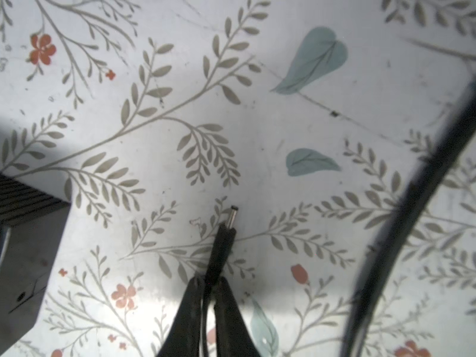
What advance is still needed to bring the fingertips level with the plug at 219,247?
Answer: 0.6 cm
